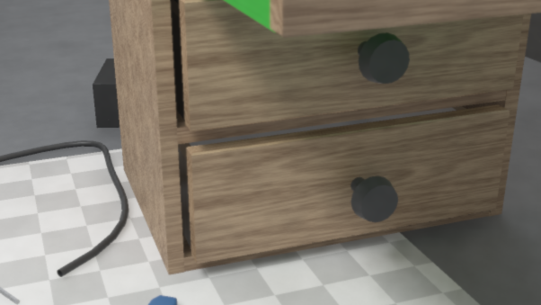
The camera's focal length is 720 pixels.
Could you estimate how far the point at (520, 140) is from the camera, in centimeters? No need to be exact. Tell me briefly.
=> Estimated at 64 centimeters.
How much distance separates the camera from the point at (421, 28), in centimeters? No need to be exact. Tell me briefly.
=> 42 centimeters from the camera.
Can you tell how far the point at (451, 216) is from the camera, in centimeters? No need to be exact. Tell me briefly.
=> Its depth is about 48 centimeters.
What depth would a depth sensor at the camera report for the point at (341, 53), in centimeters? No need to be exact. Tell me briefly.
=> Approximately 41 centimeters.
Distance from camera to the point at (335, 198): does it exceed 27 centimeters? Yes or no?
=> yes
So is the point at (478, 300) further from the camera than 25 centimeters, would you say? Yes or no?
=> yes
